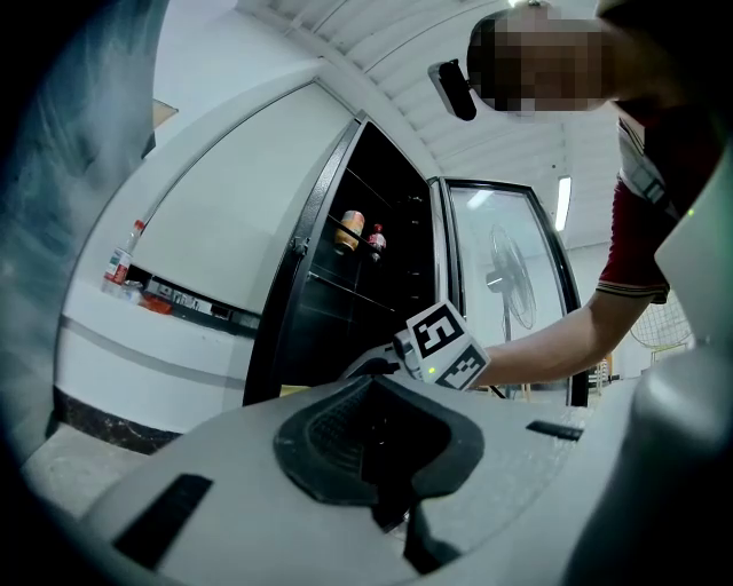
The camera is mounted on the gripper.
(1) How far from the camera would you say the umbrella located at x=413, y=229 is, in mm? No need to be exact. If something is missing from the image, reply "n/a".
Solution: n/a
(2) Locate a small red bottle with one point. If something is missing from the image, reply "n/a".
Solution: x=377, y=242
(3) the point at x=416, y=369 vs the point at x=293, y=148, which is further away
Solution: the point at x=293, y=148
